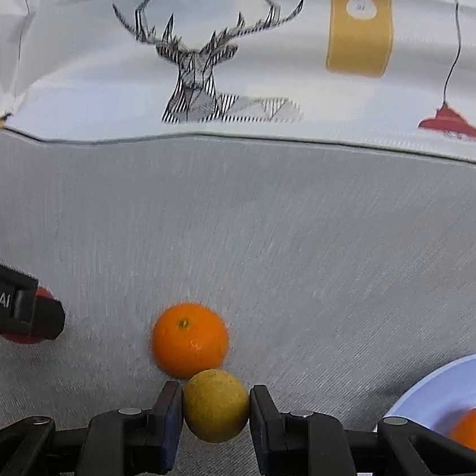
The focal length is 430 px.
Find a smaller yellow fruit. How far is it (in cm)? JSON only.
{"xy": [216, 399], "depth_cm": 12.9}
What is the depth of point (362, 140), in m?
0.324
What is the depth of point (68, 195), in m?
0.298
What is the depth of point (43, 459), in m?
0.080
